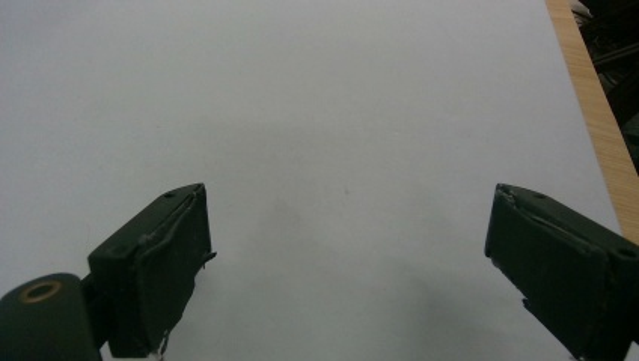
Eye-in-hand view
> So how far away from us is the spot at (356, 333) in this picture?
11.2 cm
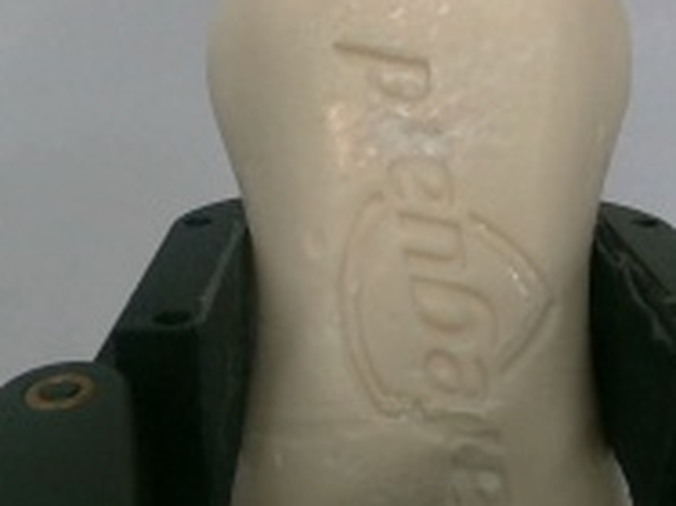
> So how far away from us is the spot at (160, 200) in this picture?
17.9 cm
